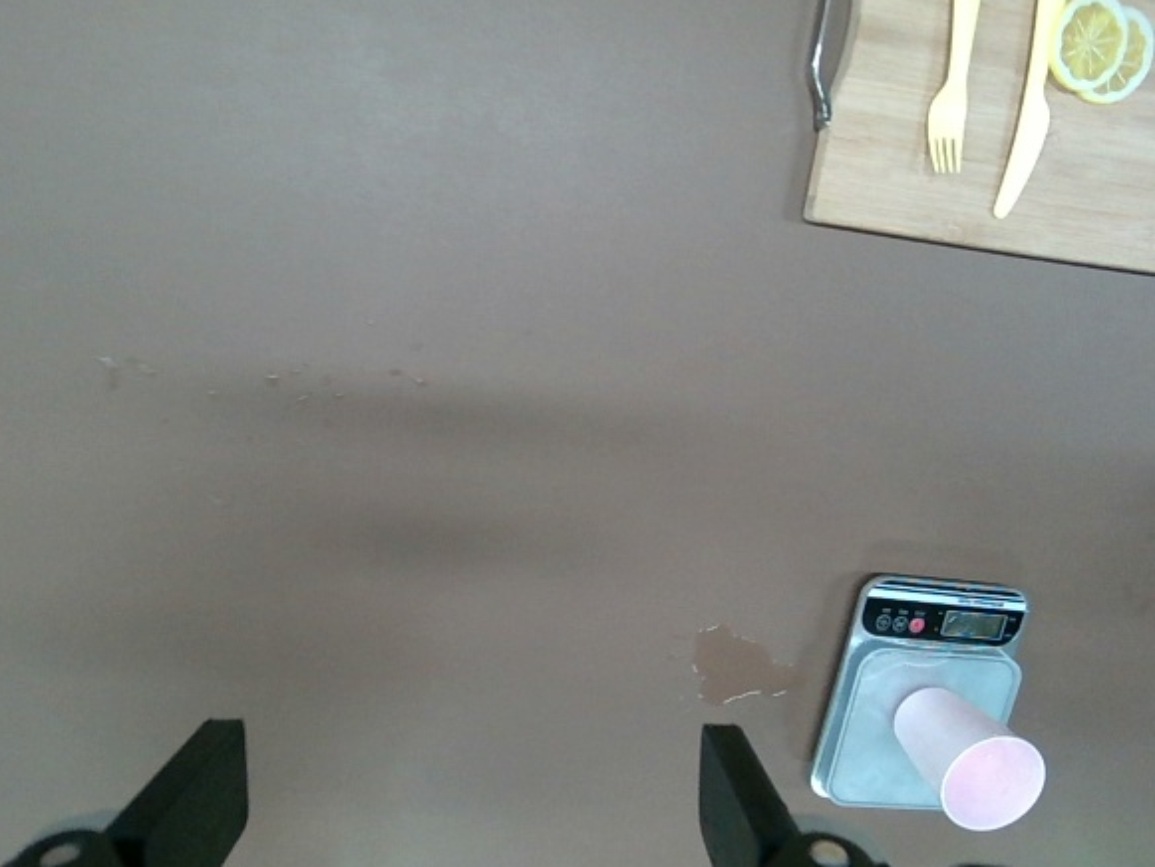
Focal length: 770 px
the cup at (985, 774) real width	2.6 in
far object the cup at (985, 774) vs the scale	the scale
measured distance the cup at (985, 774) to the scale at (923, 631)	4.6 in
